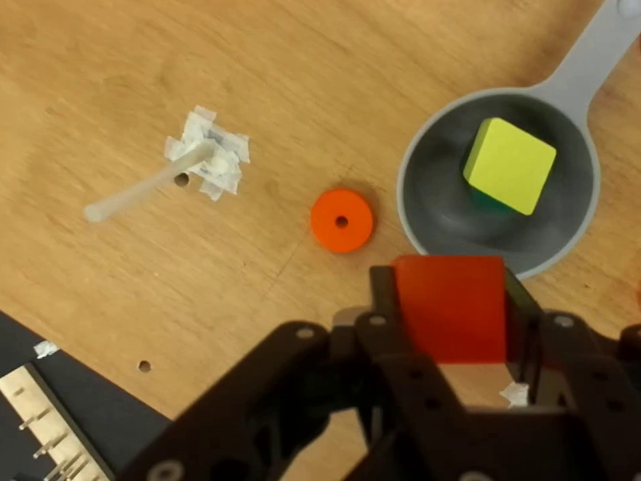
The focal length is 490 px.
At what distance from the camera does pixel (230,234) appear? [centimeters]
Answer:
Somewhere near 30.1 cm.
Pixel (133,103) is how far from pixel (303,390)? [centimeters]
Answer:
23.4 cm
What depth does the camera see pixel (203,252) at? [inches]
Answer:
Somewhere near 12.1 in.
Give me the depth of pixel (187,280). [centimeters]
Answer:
Roughly 31.4 cm from the viewpoint.
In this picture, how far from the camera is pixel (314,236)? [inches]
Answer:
Roughly 11.5 in from the viewpoint.
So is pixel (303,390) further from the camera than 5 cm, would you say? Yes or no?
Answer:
Yes.
